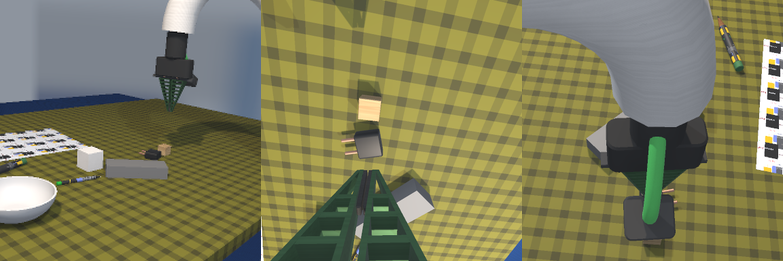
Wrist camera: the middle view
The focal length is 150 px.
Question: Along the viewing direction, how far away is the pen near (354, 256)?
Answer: Around 29.3 cm.

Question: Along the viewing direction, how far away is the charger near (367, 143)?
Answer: Around 18.2 cm.

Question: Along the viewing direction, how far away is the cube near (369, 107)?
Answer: Around 15.8 cm.

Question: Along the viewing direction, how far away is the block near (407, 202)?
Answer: Around 21.3 cm.

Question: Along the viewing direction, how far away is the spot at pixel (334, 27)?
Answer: Around 14.8 cm.

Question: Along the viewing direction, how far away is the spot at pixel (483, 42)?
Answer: Around 15.8 cm.

